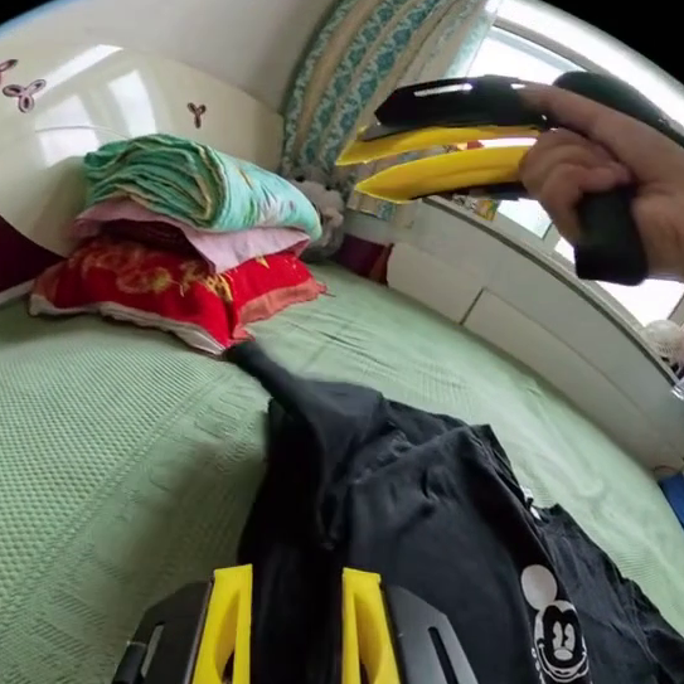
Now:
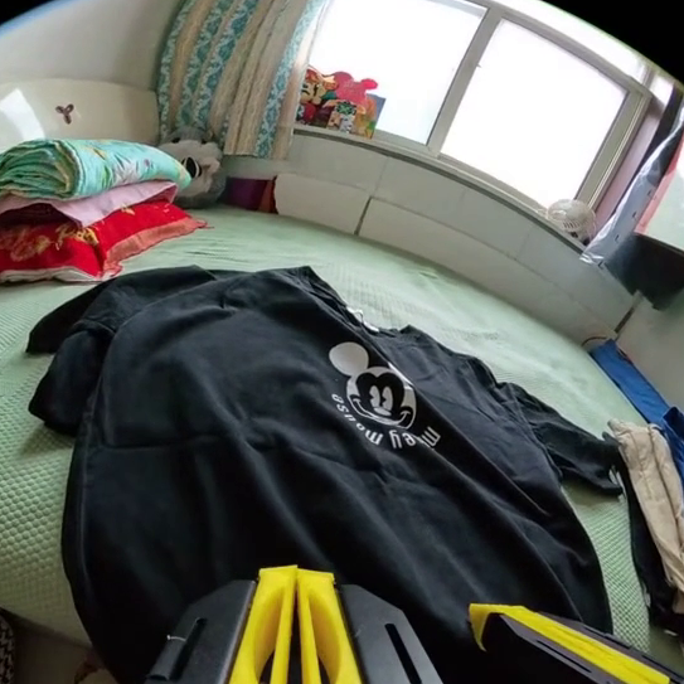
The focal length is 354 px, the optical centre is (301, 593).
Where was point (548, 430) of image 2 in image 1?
[656, 638]
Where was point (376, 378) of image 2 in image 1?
[560, 613]
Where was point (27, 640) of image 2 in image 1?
out of view
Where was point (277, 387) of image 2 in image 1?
[492, 647]
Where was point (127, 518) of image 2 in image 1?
out of view
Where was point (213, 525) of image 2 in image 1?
out of view
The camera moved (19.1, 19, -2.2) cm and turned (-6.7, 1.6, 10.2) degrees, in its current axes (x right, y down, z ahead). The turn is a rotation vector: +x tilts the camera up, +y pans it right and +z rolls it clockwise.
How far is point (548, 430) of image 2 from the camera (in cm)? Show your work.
In image 1: (656, 638)
Lens distortion: too large to triangulate
Depth by eye ≈ 47.0 cm
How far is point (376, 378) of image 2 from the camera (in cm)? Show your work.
In image 1: (560, 613)
Lens distortion: too large to triangulate
Depth by eye ≈ 36.9 cm
